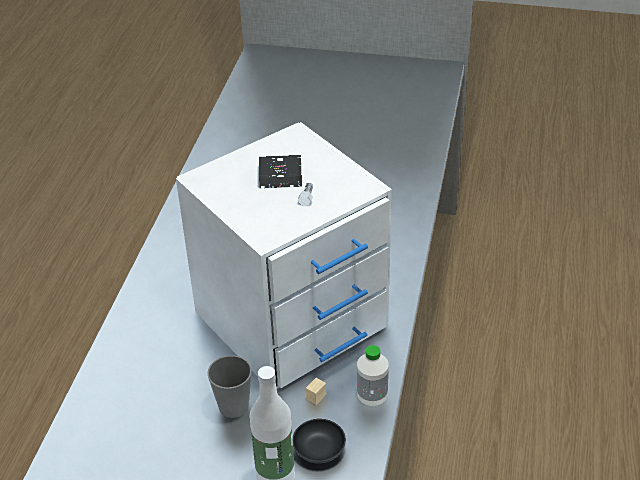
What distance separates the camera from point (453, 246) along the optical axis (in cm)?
343.1

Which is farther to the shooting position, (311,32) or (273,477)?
(311,32)

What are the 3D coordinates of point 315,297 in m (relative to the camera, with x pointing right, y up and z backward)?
(-0.009, -0.116, -2.072)

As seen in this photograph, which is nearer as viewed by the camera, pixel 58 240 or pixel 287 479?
pixel 287 479

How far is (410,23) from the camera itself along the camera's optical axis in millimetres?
3112

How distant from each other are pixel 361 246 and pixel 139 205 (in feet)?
5.815

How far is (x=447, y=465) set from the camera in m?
2.759

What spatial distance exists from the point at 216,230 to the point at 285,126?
930 millimetres

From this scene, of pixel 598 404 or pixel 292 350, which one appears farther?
pixel 598 404

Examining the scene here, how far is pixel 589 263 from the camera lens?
10.995ft

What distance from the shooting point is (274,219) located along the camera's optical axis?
2.000m

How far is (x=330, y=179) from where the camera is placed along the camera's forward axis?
209.2cm

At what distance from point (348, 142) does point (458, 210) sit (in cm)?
84.5

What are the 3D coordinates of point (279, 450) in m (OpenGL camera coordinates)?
(-0.075, -0.390, -1.901)

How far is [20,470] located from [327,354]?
111.0cm

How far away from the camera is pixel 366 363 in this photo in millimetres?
2078

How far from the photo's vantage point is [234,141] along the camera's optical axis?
2869 mm

